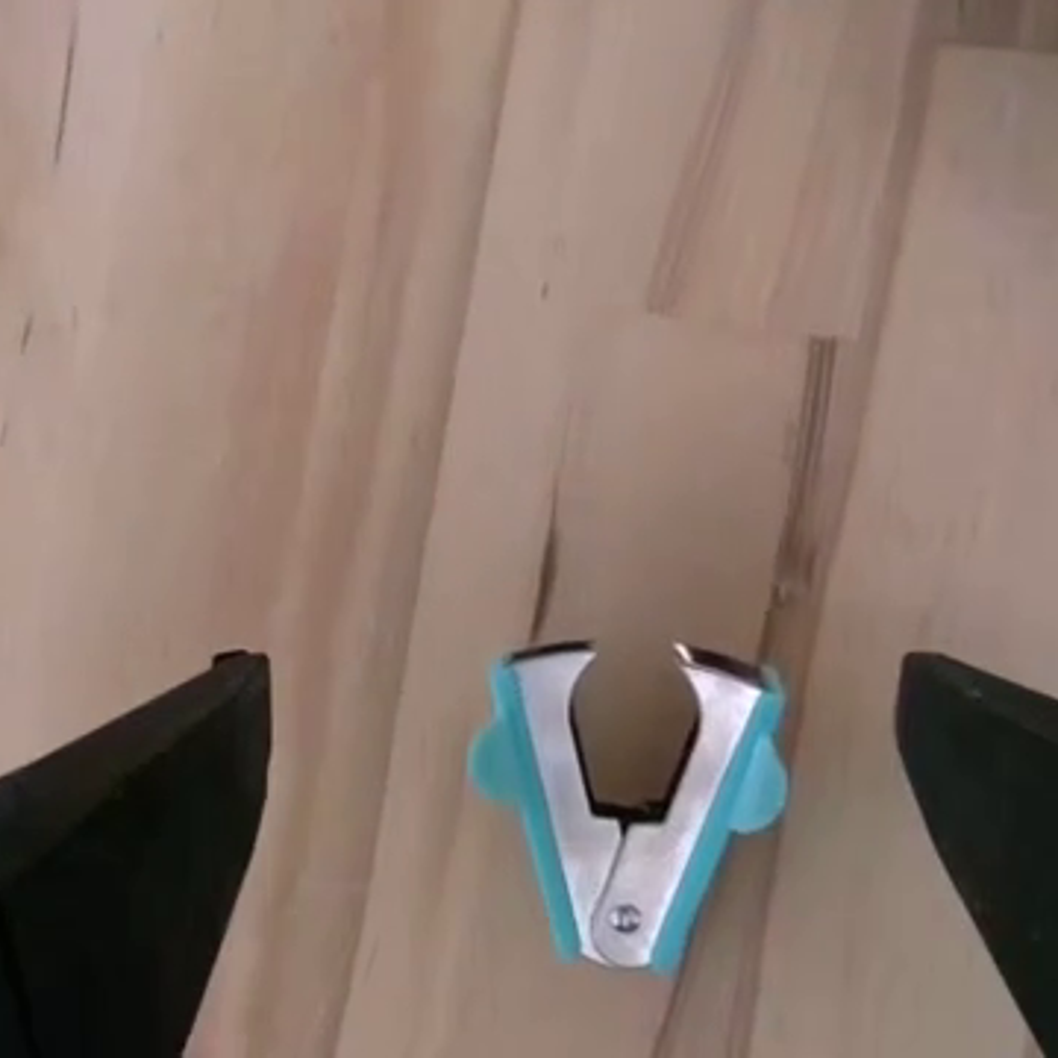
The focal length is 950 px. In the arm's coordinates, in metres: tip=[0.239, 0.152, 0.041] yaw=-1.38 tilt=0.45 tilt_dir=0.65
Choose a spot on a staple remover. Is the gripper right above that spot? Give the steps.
Staple remover: pixel (668, 850)
Where the gripper would land: (639, 666)
Offset right in the image ≈ 0.005 m
Offset up in the image ≈ -0.027 m
Image right, in the arm's axes = (cos(yaw), sin(yaw)) = (cos(-1.38), sin(-1.38)) = (0.190, -0.982)
Image up, in the arm's axes = (-sin(yaw), cos(yaw)) = (0.982, 0.190)
Move = offset right × image right + offset up × image up = 0.005 × (0.190, -0.982) + (-0.027) × (0.982, 0.190) = (-0.026, -0.010) m
New position = tip + move = (0.239, 0.152) + (-0.026, -0.010) = (0.213, 0.142) m
Length of the move = √((-0.026)² + (-0.010)²) = 0.028 m
Lined up (within 0.02 m)? 0.028 ≥ 0.02, so no
